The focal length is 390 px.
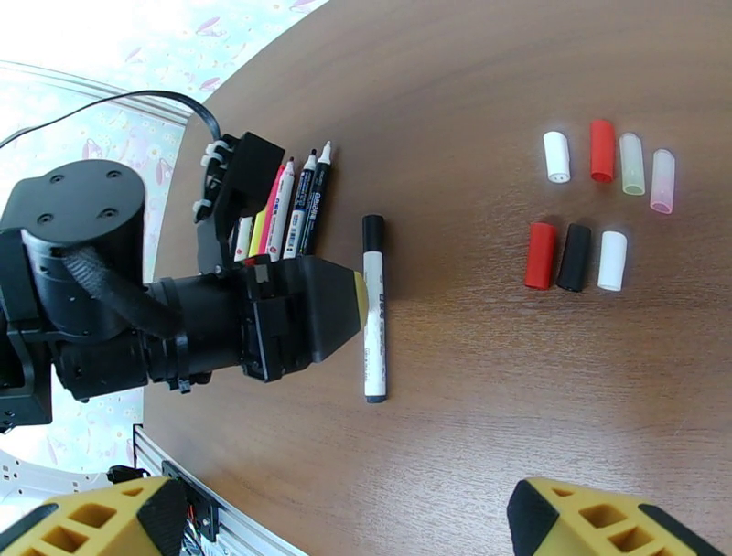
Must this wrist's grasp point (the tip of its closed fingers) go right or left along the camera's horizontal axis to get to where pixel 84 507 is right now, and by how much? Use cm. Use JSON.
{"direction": "left", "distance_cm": 6.5}

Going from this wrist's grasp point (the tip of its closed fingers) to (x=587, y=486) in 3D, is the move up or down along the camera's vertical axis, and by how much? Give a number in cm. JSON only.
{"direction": "down", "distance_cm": 5.6}

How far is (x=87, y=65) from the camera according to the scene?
522 millimetres

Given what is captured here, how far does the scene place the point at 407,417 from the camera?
266 millimetres

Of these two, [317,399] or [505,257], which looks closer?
[505,257]

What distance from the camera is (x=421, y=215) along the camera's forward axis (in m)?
0.282

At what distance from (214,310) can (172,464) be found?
1.603 feet

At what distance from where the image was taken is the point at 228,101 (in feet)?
1.934

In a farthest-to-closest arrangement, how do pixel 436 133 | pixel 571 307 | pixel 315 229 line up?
pixel 315 229, pixel 436 133, pixel 571 307

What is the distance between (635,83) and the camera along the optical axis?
16.8cm

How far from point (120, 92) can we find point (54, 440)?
770mm

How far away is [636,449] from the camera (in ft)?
0.516

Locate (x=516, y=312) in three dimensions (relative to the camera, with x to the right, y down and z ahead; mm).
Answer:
(98, 4, 224)

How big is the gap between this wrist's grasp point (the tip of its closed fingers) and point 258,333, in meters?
0.122

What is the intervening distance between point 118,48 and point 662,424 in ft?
3.076

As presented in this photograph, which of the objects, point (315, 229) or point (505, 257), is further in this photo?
point (315, 229)

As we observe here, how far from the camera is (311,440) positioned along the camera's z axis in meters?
0.329

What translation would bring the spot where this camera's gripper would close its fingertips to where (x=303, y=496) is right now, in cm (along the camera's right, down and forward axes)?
(-5.3, 12.9, 23.7)

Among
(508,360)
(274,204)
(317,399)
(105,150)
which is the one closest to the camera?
(508,360)

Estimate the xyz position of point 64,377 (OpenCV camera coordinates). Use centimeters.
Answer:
(-14.7, 3.6, 14.7)

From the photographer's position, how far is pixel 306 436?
13.08 inches

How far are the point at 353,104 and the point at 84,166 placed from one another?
284mm

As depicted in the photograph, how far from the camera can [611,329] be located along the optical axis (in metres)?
0.180

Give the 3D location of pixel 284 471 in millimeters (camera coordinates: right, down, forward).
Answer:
(-72, 162, 349)

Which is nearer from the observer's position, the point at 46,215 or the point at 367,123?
the point at 46,215

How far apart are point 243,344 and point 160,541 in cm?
14.3

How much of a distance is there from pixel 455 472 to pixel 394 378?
3.24 inches
